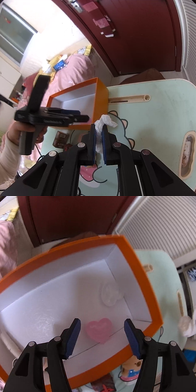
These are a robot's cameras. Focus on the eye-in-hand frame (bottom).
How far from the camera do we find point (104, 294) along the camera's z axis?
147mm

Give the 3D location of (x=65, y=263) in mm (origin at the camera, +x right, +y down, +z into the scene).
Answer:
(-40, -37, 106)

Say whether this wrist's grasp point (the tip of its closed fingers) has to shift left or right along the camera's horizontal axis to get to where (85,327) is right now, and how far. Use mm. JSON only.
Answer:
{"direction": "left", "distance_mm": 23}

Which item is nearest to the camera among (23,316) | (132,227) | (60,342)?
(60,342)

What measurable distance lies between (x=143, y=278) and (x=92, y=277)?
77 millimetres

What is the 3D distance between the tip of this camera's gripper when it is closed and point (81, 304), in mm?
37

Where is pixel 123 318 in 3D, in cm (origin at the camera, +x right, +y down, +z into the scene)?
(4.3, 4.0, 14.9)

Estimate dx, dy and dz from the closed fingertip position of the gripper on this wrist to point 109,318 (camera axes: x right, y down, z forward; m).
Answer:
(0.013, -0.001, 0.013)

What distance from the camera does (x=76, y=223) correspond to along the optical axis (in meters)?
0.582

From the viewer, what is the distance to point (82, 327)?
0.131 metres

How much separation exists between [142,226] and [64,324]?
2.538 feet

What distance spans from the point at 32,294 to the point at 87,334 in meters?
0.103

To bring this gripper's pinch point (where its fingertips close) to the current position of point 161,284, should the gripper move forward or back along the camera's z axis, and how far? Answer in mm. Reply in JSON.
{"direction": "forward", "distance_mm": 62}

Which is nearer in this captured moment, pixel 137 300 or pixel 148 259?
pixel 137 300

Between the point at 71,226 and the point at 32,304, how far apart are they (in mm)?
771

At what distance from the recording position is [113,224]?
2.278 feet

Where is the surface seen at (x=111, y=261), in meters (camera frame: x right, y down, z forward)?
(0.021, -0.052, 0.140)

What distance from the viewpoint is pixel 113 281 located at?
6.05 inches

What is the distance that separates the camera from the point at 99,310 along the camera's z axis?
0.462 feet

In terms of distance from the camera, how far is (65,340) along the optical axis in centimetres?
7.1

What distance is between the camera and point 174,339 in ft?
0.611

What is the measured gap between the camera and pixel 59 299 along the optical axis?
0.127 m

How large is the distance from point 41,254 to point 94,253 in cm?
6.9

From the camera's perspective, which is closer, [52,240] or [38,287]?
[38,287]

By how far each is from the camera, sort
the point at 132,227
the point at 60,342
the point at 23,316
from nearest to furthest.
the point at 60,342 < the point at 23,316 < the point at 132,227

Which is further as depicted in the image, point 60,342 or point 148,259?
point 148,259

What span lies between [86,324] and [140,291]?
90 mm
